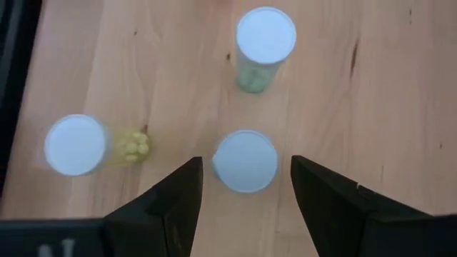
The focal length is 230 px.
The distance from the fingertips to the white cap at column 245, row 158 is 2 cm.
